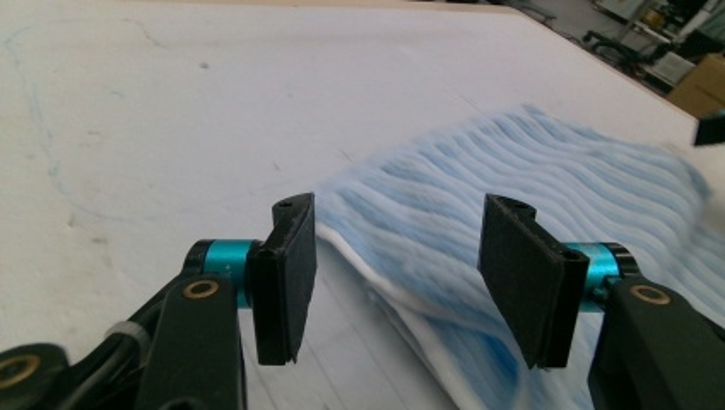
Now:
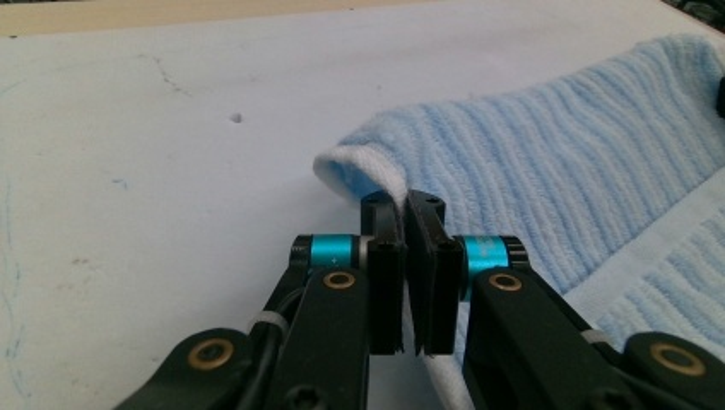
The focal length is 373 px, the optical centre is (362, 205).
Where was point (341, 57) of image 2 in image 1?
[285, 36]
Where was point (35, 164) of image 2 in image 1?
[52, 77]
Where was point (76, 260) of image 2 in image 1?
[90, 132]
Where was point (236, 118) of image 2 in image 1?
[204, 66]
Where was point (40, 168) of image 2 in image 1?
[56, 79]
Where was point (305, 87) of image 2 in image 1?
[256, 52]
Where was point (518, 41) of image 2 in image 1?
[426, 40]
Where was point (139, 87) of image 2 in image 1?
[127, 39]
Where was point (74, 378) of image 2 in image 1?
[96, 189]
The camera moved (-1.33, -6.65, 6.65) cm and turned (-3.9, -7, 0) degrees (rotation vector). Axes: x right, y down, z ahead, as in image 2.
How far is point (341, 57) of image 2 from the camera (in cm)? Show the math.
Match in image 1: (285, 36)
Lens distortion: small
Without the rotation = (285, 36) rotated by (3.9, 7, 0) degrees = (330, 8)
Disparity in y = 8 - 57 = -49 px
Pixels from centre = 8 - 205 = -197 px
Depth = (focal length · move down - pixels from centre · move ahead) / disparity = (373 · (-6.65) - (-197) · 6.65) / (-49) = (-2480.45 - (-1310.05)) / (-49) = -1170.4 / (-49) = 23.9 cm
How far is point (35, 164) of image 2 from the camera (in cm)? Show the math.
Match in image 1: (52, 77)
Lens distortion: small
Without the rotation = (52, 77) rotated by (3.9, 7, 0) degrees = (116, 61)
Disparity in y = 61 - 164 = -103 px
Pixels from centre = 61 - 205 = -144 px
Depth = (focal length · move down - pixels from centre · move ahead) / disparity = (373 · (-6.65) - (-144) · 6.65) / (-103) = (-2480.45 - (-957.6)) / (-103) = -1522.85 / (-103) = 14.8 cm
